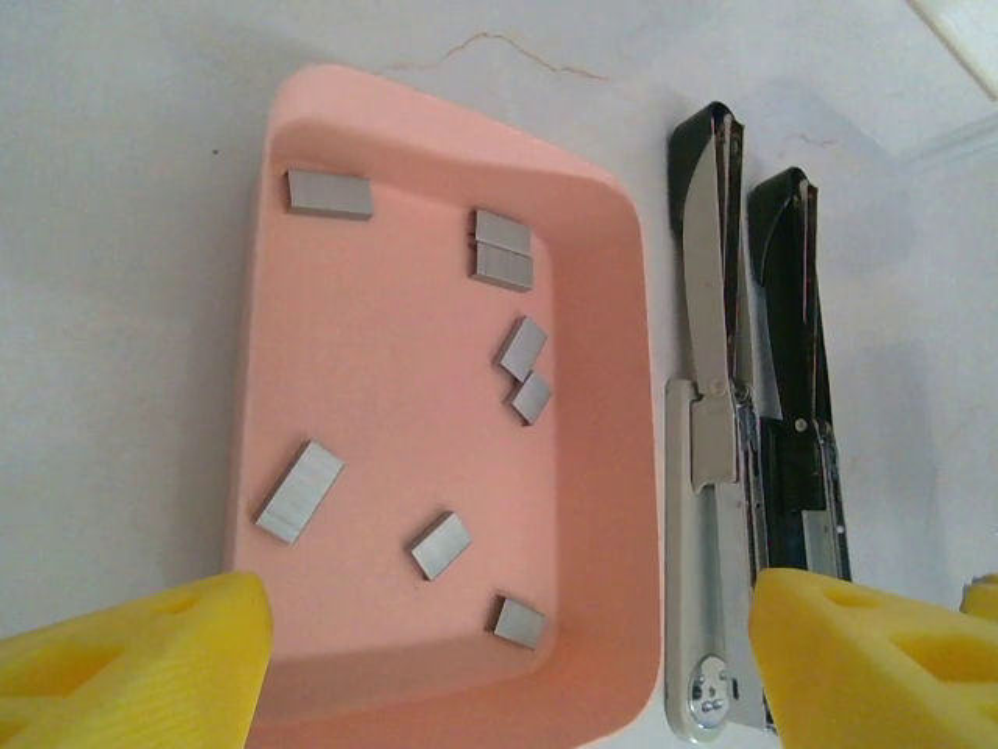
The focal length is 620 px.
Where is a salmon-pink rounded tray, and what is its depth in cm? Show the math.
Location: (371, 336)
Opposite edges: (239, 407), (651, 407)
Size in the image = 651 − 239 = 412 px
True size ≈ 12.9 cm
Distance = focal length × true size ÷ size in the image = 620 × 12.9 ÷ 412 = 19.4 cm
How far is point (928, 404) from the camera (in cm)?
45.4
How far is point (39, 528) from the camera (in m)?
0.142
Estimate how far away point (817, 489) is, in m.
0.298
